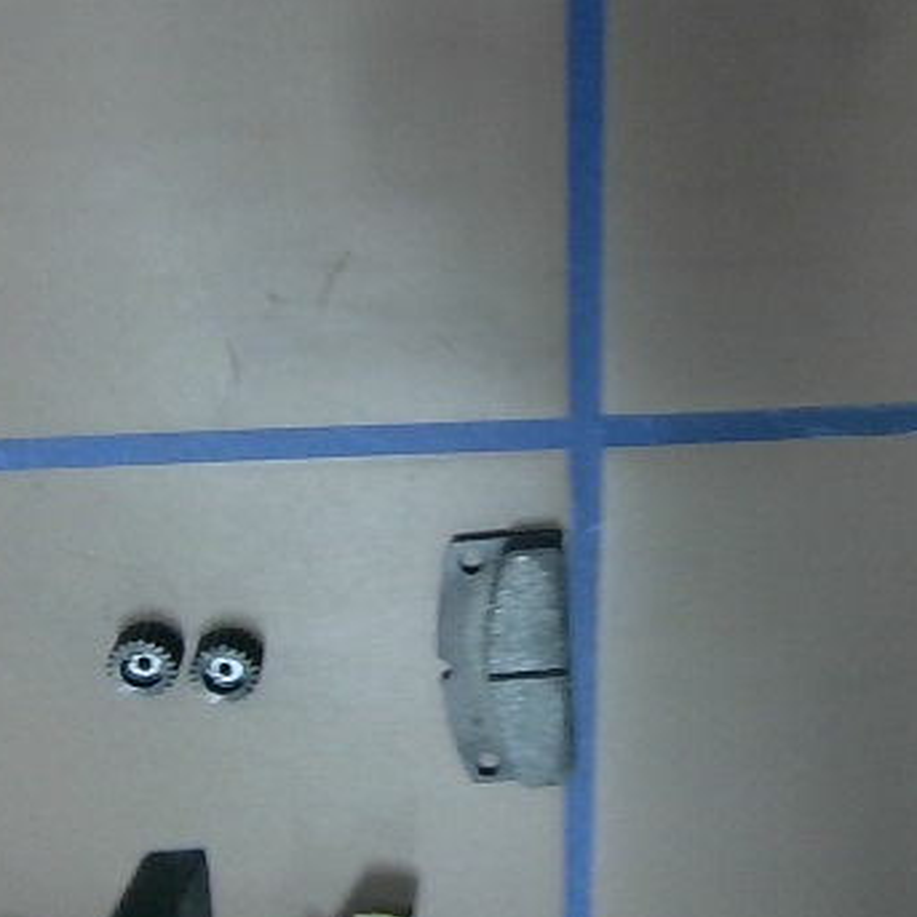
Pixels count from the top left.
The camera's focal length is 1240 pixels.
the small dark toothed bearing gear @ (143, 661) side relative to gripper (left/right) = left
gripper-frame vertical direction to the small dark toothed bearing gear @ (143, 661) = down
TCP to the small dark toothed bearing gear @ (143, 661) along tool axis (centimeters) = 23
